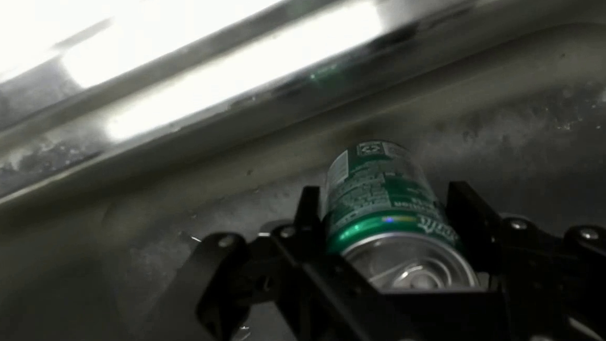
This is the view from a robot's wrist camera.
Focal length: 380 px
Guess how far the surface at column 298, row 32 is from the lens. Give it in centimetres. 11.9 centimetres.
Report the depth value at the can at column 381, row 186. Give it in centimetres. 14.2 centimetres.
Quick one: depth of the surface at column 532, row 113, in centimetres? 21.7 centimetres.
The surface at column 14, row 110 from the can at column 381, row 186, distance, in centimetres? 13.7 centimetres.
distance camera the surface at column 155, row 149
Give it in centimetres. 15.6 centimetres.
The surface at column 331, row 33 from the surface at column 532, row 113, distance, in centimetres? 16.0 centimetres.
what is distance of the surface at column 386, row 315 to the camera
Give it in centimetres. 7.7 centimetres.
